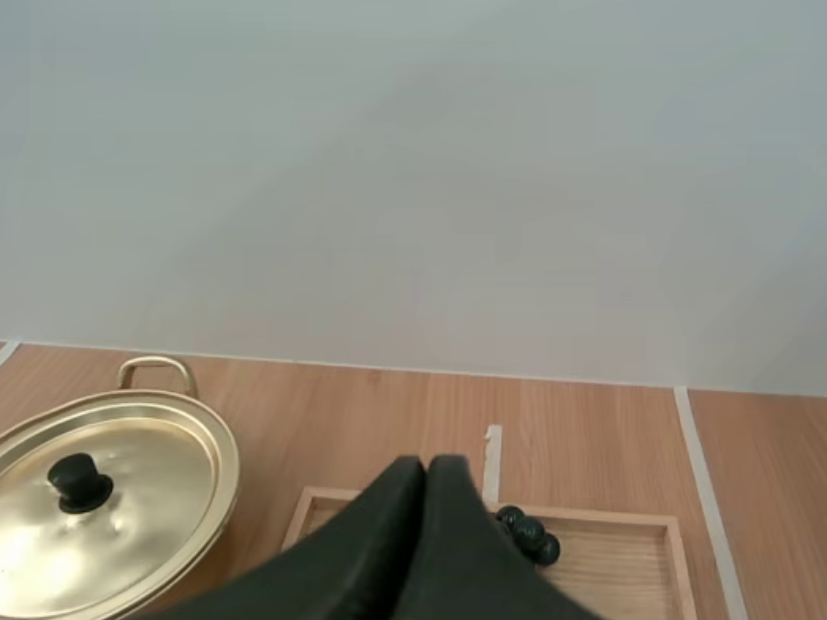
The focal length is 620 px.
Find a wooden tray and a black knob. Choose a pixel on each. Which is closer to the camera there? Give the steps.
Wooden tray: at (623, 567), depth ≈ 40.6 cm
Black knob: at (81, 487), depth ≈ 34.1 cm
Comparison: 34.1 < 40.6
Answer: black knob
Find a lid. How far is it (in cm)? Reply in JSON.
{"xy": [113, 487], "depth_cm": 35.9}
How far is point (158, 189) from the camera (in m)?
0.458
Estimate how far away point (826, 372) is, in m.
0.537
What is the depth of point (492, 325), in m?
0.523
